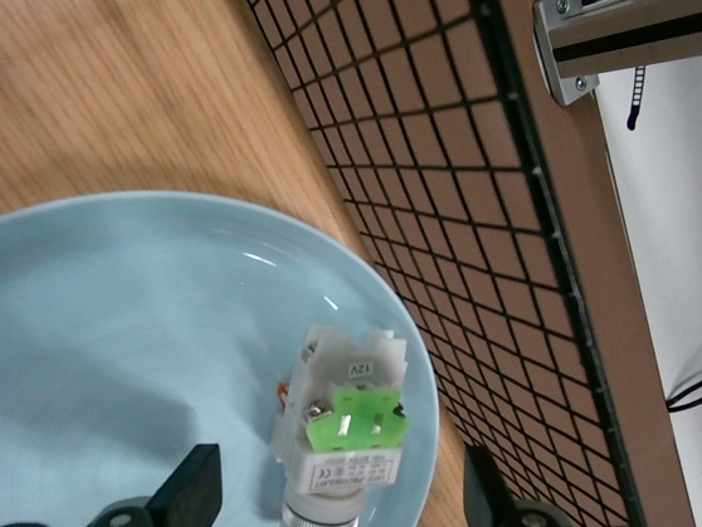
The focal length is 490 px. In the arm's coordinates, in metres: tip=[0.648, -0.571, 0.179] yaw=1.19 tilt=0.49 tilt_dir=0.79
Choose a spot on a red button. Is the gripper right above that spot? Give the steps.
Red button: pixel (339, 457)
Going straight down, the gripper lands at: (341, 479)
Gap right in the picture ≈ -0.003 m
Gap up in the picture ≈ 0.014 m
Picture right, in the arm's axes = (cos(yaw), sin(yaw)) = (cos(1.19), sin(1.19)) = (0.372, 0.928)
Picture up, in the arm's axes = (-sin(yaw), cos(yaw)) = (-0.928, 0.372)
Move = gap right × picture right + gap up × picture up = -0.003 × (0.372, 0.928) + 0.014 × (-0.928, 0.372) = (-0.014, 0.002) m
Target = tip + move = (0.648, -0.571) + (-0.014, 0.002) = (0.634, -0.569) m
Distance to move = √((-0.014)² + 0.002²) = 0.014 m
Lined up (within 0.02 m)? 0.014 < 0.02, so yes
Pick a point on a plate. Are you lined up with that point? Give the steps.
Plate: pixel (105, 340)
Going straight down, the gripper lands at: (341, 479)
Gap right in the picture ≈ -0.065 m
Gap up in the picture ≈ 0.054 m
Picture right, in the arm's axes = (cos(yaw), sin(yaw)) = (cos(1.19), sin(1.19)) = (0.372, 0.928)
Picture up, in the arm's axes = (-sin(yaw), cos(yaw)) = (-0.928, 0.372)
Move = gap right × picture right + gap up × picture up = -0.065 × (0.372, 0.928) + 0.054 × (-0.928, 0.372) = (-0.074, -0.040) m
Target = tip + move = (0.648, -0.571) + (-0.074, -0.040) = (0.574, -0.611) m
Distance to move = √((-0.074)² + (-0.040)²) = 0.084 m
Lined up (within 0.02 m)? 0.084 ≥ 0.02, so no
